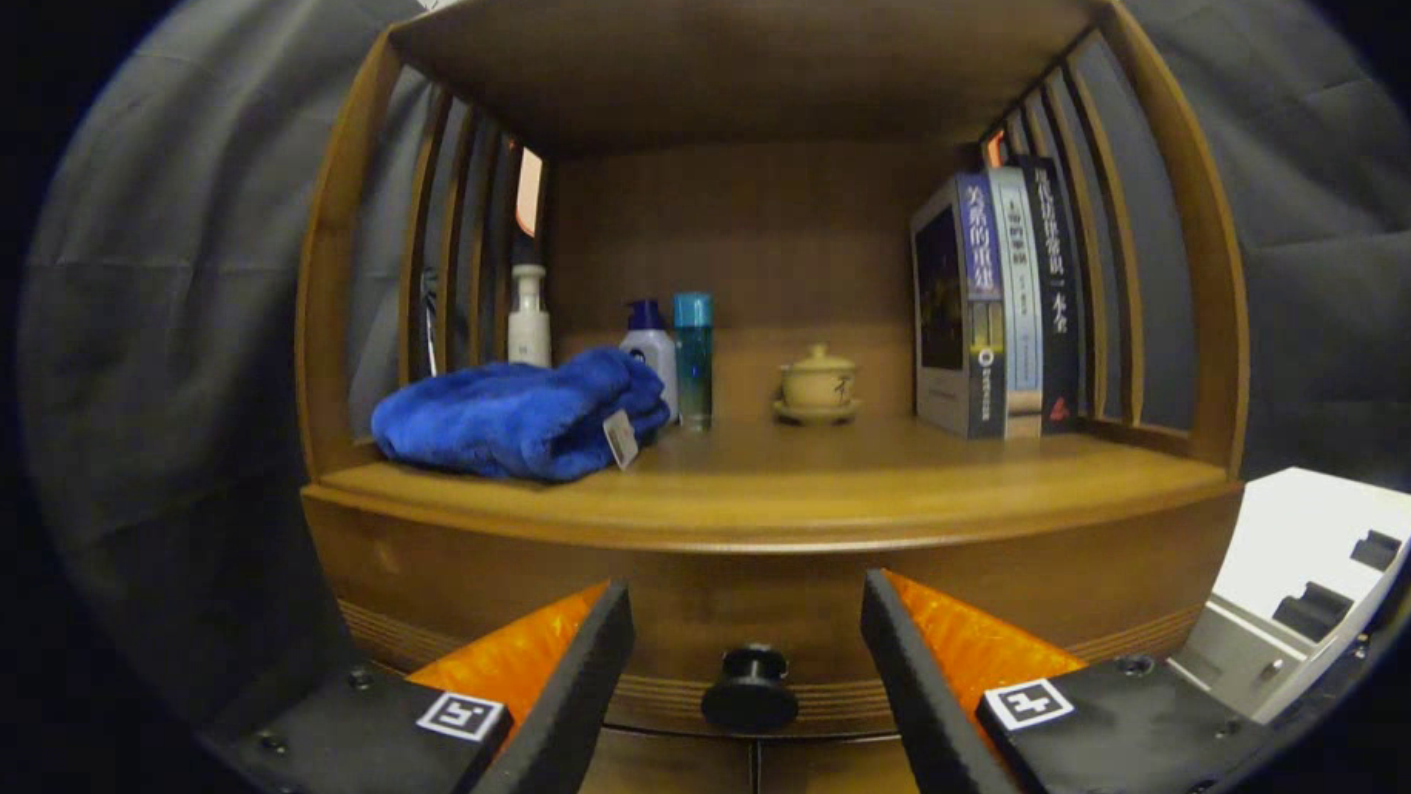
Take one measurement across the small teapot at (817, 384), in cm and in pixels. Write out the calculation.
Physical size ≈ 7.4 cm
Endpoints: (778, 384), (854, 384)
Apparent size = 854 - 778 = 76 px
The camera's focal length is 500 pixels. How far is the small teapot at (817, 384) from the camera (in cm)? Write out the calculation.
Distance = focal length * physical size / apparent size = 500 * 7.4 / 76 = 48.7 cm
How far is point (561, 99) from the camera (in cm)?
42.3
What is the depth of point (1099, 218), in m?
0.32
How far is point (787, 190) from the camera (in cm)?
57.3
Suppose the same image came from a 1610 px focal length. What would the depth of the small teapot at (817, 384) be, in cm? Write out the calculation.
Distance = focal length * physical size / apparent size = 1610 * 7.4 / 76 = 156.8 cm
